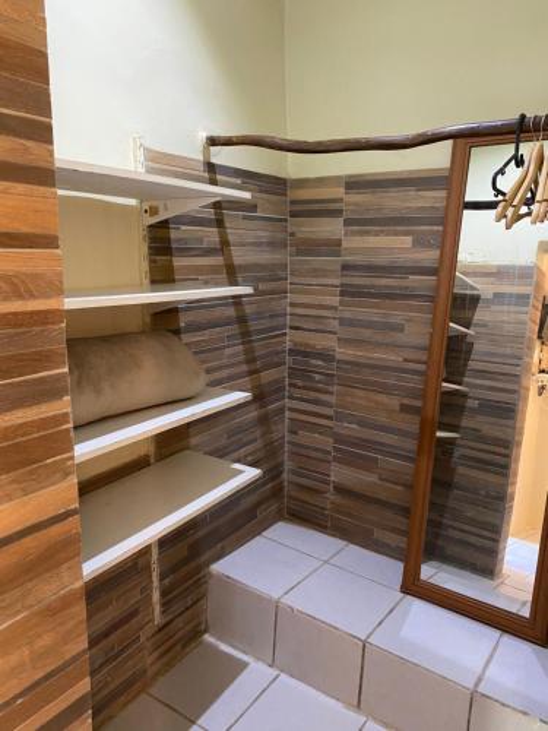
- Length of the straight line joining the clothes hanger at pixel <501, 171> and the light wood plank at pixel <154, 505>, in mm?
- About 1397 millimeters.
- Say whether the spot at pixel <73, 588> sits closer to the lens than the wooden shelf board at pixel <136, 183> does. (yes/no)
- Yes
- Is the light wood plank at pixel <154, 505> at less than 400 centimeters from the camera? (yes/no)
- Yes
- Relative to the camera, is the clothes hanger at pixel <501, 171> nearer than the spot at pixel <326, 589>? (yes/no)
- Yes
